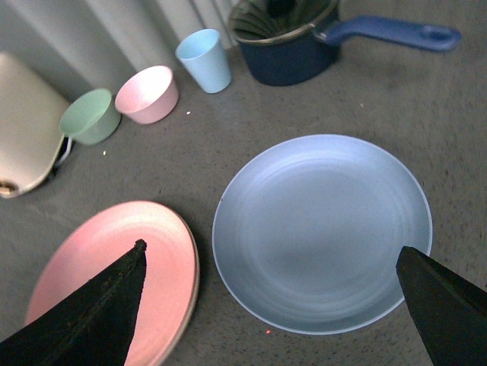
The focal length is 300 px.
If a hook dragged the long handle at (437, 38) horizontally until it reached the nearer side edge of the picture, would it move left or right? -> right
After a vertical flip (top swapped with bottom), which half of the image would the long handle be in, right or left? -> right
